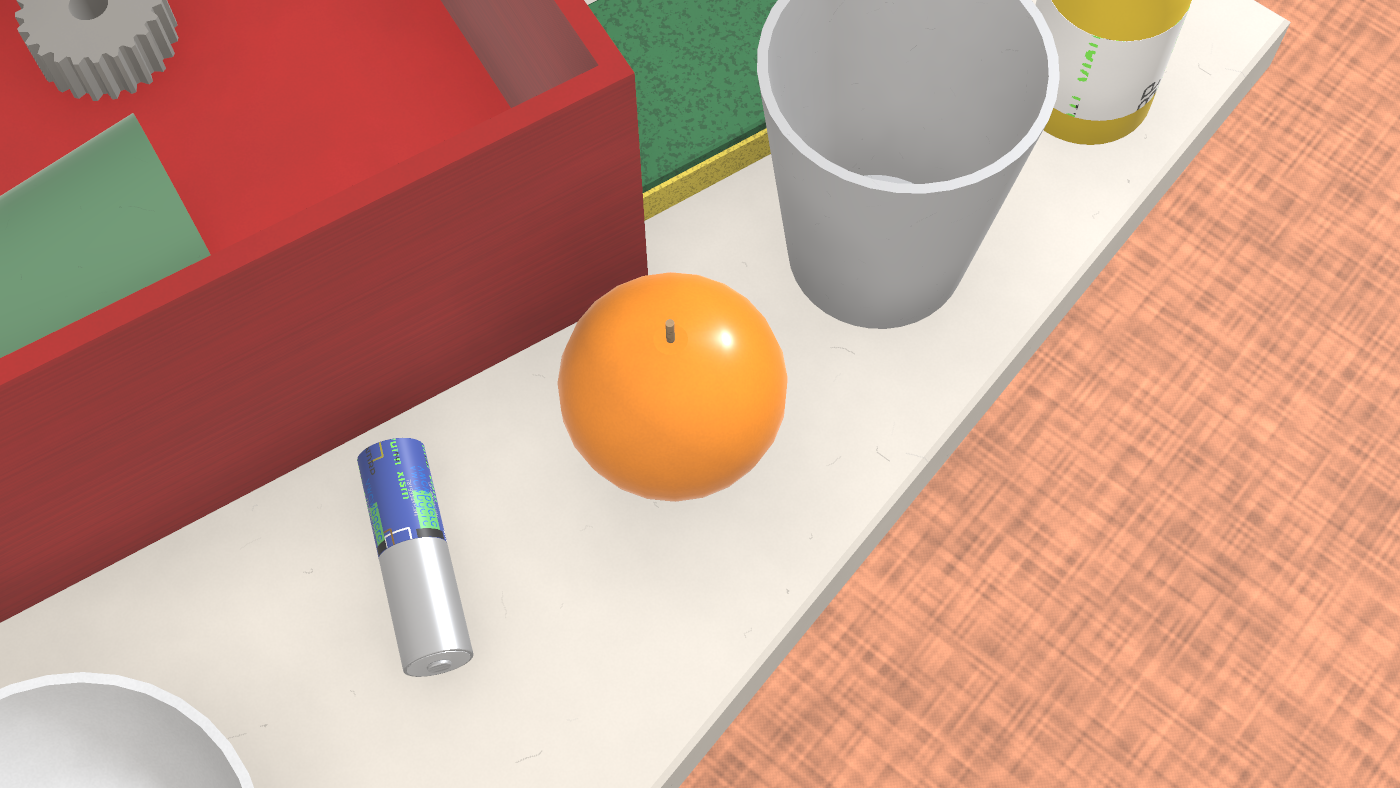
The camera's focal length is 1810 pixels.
Q1. The cup at x=902, y=127 — depth? (Unit: inches)
A1. 23.1

Q2. Need depth of the battery at x=414, y=558 from the camera. (Unit: inches)
A2. 21.0

Q3. Which object, the point at x=1179, y=336 or the point at x=236, y=54, has more distance to the camera?
A3. point at x=1179, y=336

Q4. The point at x=47, y=62 or the point at x=1240, y=106: which one is nearer the camera?
A4. point at x=47, y=62

Q5. Which is closer to the camera if you compare the point at x=463, y=44 and the point at x=1196, y=509?
A5. point at x=463, y=44

